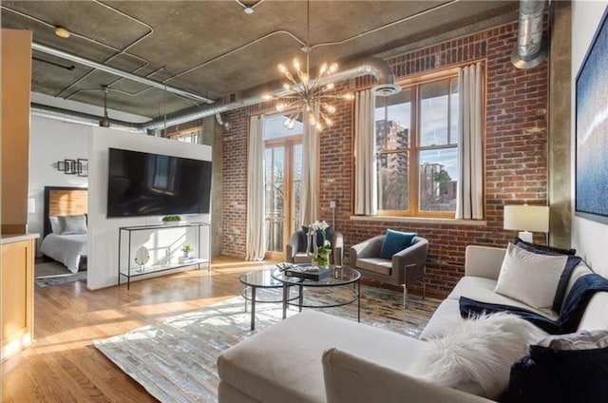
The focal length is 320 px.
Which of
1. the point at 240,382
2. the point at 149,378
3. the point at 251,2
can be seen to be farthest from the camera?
the point at 251,2

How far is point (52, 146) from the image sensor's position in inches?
257

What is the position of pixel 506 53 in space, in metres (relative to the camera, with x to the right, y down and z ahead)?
(2.36, -1.72, 3.70)

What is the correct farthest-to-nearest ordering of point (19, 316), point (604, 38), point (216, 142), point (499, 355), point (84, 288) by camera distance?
point (216, 142), point (84, 288), point (19, 316), point (604, 38), point (499, 355)

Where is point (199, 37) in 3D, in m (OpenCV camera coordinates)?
(-1.35, -2.11, 4.09)

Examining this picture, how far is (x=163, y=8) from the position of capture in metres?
3.45

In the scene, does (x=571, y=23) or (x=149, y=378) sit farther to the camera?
(x=571, y=23)

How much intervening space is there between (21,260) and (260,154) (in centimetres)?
419

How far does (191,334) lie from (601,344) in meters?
2.91

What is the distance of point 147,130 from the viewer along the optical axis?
8.04m

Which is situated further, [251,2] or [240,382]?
[251,2]

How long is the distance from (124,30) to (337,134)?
3.17 meters

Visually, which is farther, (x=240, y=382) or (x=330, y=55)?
(x=330, y=55)

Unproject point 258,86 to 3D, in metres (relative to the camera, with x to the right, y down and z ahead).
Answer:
(-0.80, -2.03, 5.65)

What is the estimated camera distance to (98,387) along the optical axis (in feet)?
7.02

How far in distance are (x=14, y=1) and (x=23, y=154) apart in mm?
1869

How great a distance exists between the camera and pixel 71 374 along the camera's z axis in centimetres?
229

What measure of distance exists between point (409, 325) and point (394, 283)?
1.70 ft

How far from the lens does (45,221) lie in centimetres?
635

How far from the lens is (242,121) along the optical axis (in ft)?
21.9

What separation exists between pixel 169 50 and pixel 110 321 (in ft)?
11.7

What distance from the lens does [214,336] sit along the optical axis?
2.90 m

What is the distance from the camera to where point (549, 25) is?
11.1ft
